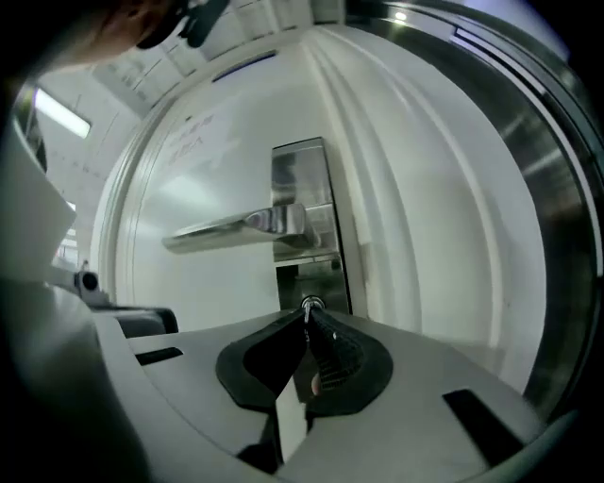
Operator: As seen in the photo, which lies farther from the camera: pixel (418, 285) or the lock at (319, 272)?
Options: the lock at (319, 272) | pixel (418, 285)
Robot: the lock at (319, 272)
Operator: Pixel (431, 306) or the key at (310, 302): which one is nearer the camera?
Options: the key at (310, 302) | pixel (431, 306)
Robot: pixel (431, 306)
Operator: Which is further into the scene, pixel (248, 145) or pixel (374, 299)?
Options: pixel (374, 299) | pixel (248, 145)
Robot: pixel (248, 145)
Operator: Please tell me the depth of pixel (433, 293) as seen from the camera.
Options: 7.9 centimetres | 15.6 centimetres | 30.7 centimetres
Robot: 7.9 centimetres
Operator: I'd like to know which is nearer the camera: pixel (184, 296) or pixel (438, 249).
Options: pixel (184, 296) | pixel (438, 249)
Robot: pixel (438, 249)
